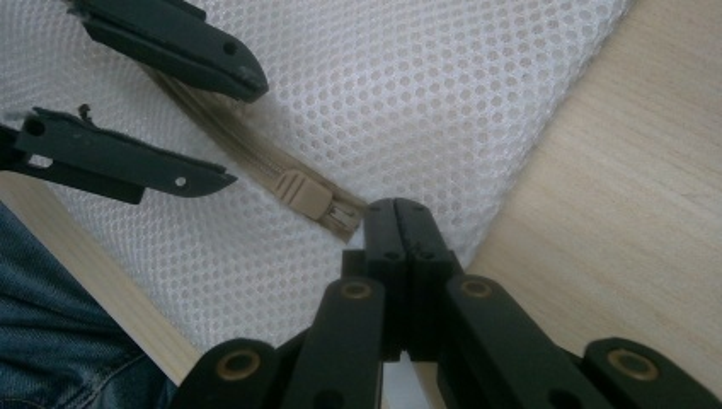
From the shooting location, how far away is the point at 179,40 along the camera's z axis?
0.091m

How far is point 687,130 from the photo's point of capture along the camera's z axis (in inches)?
3.80

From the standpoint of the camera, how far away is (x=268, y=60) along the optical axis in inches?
5.00

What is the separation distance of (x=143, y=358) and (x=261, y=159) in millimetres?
178

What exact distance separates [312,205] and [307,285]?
25mm

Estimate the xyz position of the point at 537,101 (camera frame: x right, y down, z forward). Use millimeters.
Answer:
(49, -28, 102)

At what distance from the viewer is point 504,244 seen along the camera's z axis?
10.8 cm

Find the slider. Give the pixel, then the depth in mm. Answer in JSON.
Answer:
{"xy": [302, 195], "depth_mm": 116}

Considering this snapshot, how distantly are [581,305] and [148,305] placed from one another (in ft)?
0.477

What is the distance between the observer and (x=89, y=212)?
0.143 meters

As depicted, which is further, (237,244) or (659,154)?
(237,244)

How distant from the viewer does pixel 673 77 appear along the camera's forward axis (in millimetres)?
97

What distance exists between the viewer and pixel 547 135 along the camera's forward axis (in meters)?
0.105

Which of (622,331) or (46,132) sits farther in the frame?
(622,331)

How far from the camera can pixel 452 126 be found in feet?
0.355

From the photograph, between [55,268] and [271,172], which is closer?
[271,172]

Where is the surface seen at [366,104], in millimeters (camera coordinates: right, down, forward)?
(2, -31, 114)

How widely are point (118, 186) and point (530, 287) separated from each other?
11.1 centimetres
